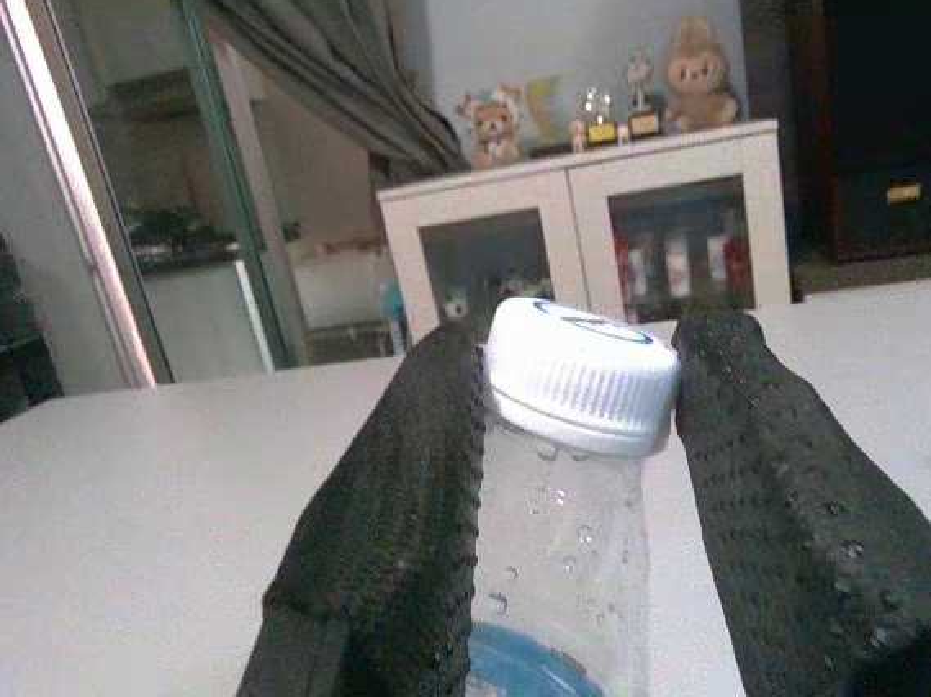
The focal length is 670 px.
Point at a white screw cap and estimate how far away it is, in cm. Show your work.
Pixel: (580, 378)
Edges: (485, 353), (672, 406)
Apparent span = sqrt((672 - 485)^2 + (406 - 353)^2) = 194 px
Actual span ≈ 2.8 cm
Distance = focal length * actual span / apparent span = 670 * 2.8 / 194 = 9.7 cm
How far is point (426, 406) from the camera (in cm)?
7.6
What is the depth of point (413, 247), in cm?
119.9
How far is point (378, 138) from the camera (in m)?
1.42
